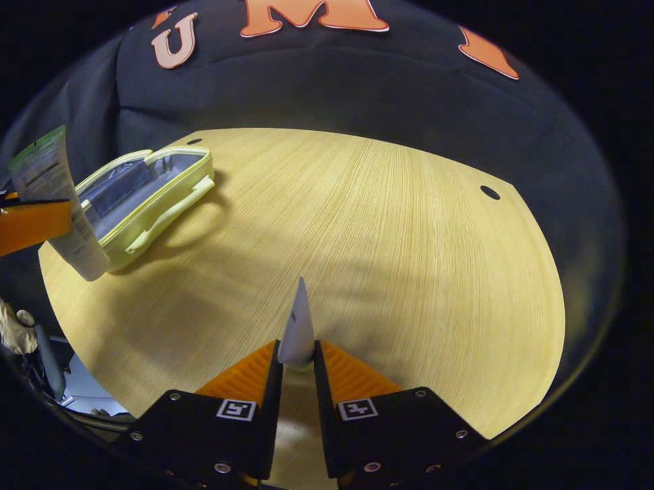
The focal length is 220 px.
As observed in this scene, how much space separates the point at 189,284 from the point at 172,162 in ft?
0.945

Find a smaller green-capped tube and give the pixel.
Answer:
(298,329)

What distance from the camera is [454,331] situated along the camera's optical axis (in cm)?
18.7

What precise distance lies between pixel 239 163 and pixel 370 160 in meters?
0.267

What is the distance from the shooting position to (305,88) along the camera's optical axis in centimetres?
40.8

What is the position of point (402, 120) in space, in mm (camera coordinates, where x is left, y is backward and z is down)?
(-196, -424, -340)

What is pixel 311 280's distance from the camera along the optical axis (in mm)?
220

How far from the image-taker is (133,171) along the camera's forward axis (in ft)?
0.905

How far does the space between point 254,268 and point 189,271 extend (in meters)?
0.081

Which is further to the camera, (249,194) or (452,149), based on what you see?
(452,149)

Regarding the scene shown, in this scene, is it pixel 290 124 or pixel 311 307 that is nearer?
pixel 311 307

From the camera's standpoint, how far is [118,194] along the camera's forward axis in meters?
0.261

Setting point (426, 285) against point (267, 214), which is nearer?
point (426, 285)

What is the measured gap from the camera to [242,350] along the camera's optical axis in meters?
0.163

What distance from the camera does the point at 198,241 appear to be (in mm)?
246

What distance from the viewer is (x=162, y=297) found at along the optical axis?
18.6 cm

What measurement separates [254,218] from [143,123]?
2.595ft

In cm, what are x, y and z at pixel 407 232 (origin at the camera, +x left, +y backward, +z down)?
(-10.7, -27.6, -1.9)
